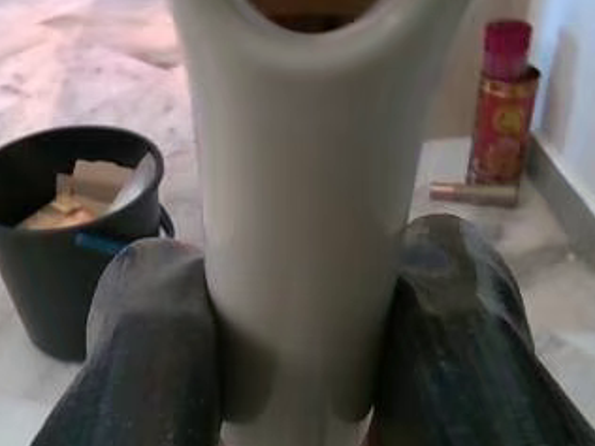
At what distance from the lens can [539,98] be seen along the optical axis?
4.699 ft

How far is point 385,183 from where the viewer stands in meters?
0.07

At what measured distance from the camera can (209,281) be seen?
3.23 inches

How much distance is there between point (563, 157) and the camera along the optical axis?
4.446 ft

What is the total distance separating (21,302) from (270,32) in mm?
1071

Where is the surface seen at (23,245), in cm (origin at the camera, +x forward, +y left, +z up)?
(94.8, 34.7, -2.8)

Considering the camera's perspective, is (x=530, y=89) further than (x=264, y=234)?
Yes

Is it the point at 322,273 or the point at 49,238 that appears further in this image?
the point at 49,238

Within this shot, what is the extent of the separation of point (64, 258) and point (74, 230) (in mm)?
54

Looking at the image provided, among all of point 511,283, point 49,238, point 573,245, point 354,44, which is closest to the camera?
point 354,44

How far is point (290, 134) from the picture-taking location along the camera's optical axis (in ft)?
0.21

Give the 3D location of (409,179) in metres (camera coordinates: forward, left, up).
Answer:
(0.074, -0.010, 0.004)

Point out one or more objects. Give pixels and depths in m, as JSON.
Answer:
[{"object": "white broom handle", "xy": [309, 66], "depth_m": 0.060}]

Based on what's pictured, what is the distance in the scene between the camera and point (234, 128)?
65mm

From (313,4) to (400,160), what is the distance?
1.6cm

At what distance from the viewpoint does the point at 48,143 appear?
115.0 cm

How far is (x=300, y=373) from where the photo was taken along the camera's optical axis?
0.271 feet
